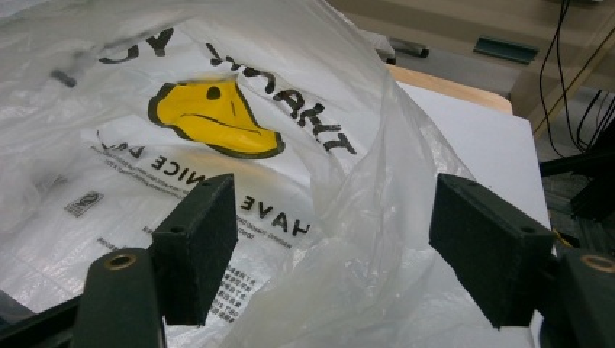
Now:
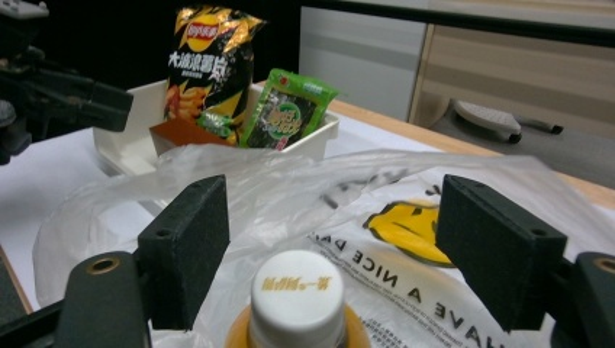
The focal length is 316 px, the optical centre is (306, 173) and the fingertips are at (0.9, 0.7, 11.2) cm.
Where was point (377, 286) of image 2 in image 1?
[177, 189]
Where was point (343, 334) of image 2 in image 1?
out of view
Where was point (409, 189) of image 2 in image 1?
[190, 60]
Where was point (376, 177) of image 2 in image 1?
[128, 41]
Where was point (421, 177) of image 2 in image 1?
[191, 36]
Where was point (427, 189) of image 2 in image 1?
[210, 56]
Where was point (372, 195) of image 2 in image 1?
[144, 73]
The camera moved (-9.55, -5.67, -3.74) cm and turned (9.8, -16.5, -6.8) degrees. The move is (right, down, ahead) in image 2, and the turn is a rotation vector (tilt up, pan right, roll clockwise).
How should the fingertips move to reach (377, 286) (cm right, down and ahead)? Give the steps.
Match in image 1: (177, 189)
Lens distortion: small
Corrected for the turn = (177, 189) rotated by (-9.8, 16.5, 6.8) degrees = (269, 232)
Shift in x = 269 - 377 = -108 px
Pixels from centre = 269 - 306 = -37 px
Depth = (focal length · move right - pixels from centre · move ahead) / shift = (316 · (-9.55) - (-37) · (-3.74)) / (-108) = (-3017.8 - 138.38) / (-108) = -3156.18 / (-108) = 29.2 cm
Right of the camera = (x - centre x) · depth / focal length = (377 - 306) · 29.2 / 316 = 6.6 cm
Down from the camera = (y - centre y) · depth / focal length = (286 - 173) · 29.2 / 316 = 10.4 cm
Offset = (right, down, depth) - fingertips = (6.6, 10.4, 29.2) - (0.9, 0.7, 11.2) = (5.7, 9.7, 18.0) cm
Is that point where the fingertips would close? no
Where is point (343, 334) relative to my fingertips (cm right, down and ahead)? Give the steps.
Match in image 1: out of view, so can't triangulate
Depth by eye ≈ 10.3 cm
Right of the camera = (x - centre x) · depth / focal length = (343 - 306) · 10.3 / 316 = 1.2 cm
Down from the camera = (y - centre y) · depth / focal length = (334 - 173) · 10.3 / 316 = 5.2 cm
Offset = (right, down, depth) - fingertips = (1.2, 5.2, 10.3) - (0.9, 0.7, 11.2) = (0.3, 4.5, -0.9) cm
Is that point where the fingertips would close? no
